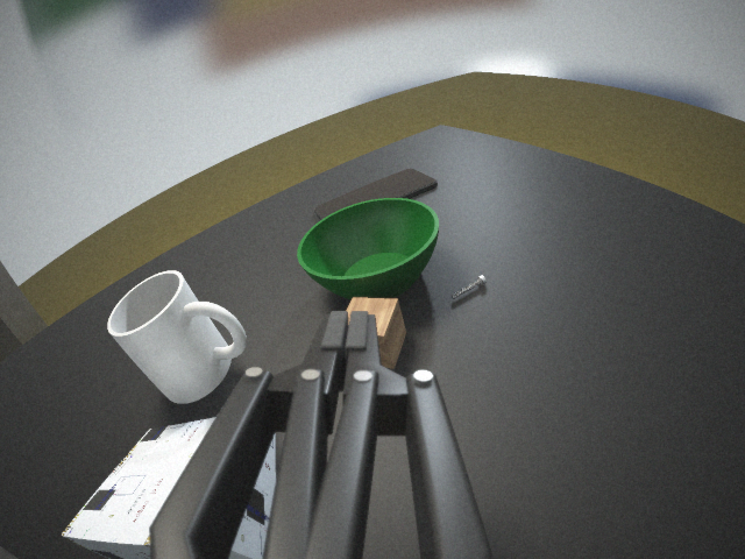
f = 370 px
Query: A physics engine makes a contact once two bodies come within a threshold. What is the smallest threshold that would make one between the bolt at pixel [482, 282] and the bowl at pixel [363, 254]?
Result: approx. 2.9 centimetres
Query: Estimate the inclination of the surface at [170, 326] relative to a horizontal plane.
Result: approx. 90 deg
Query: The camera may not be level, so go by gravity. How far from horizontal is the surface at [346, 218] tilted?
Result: approx. 73 deg
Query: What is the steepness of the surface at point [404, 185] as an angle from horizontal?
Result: approx. 0 deg
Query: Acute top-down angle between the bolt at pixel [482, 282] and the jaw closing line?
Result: approx. 27 deg
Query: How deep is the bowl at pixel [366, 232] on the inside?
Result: approx. 4.4 centimetres
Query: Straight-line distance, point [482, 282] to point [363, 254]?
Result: approx. 12.1 centimetres
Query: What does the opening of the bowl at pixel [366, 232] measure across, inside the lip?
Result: approx. 11.3 centimetres
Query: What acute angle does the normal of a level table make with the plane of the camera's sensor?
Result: approx. 37 deg
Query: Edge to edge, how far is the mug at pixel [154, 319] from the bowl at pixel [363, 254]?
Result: approx. 6.4 centimetres
